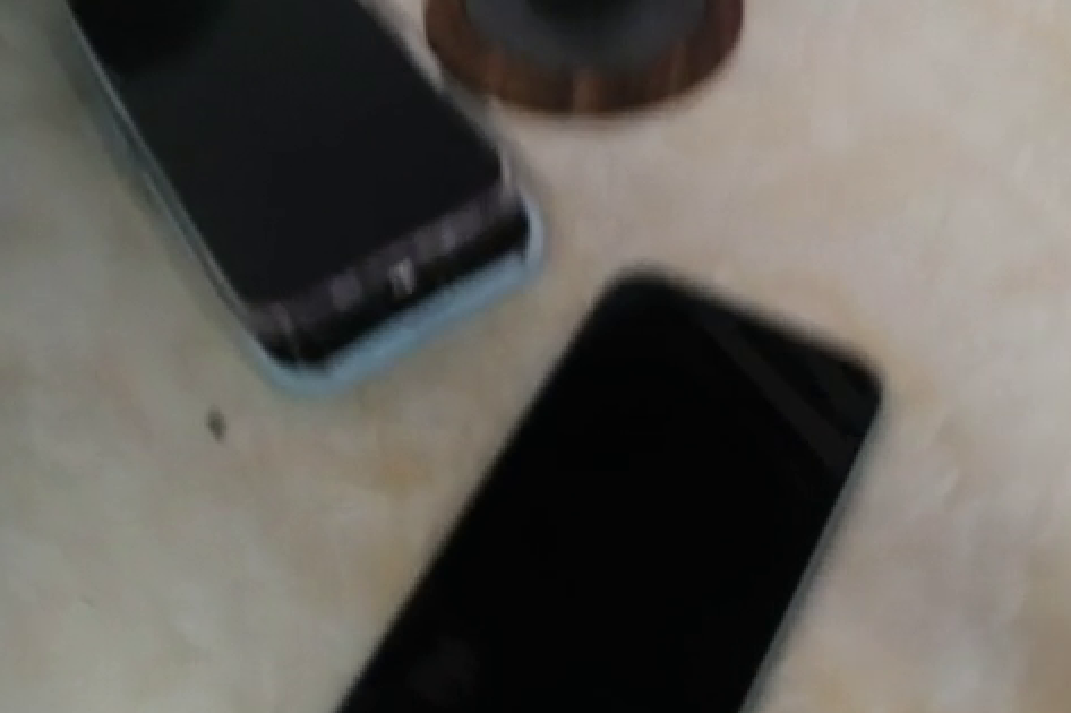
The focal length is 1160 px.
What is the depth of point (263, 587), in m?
0.232
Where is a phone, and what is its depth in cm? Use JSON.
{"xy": [558, 684], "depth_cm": 21.8}
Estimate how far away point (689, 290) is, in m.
0.272
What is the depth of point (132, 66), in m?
0.287
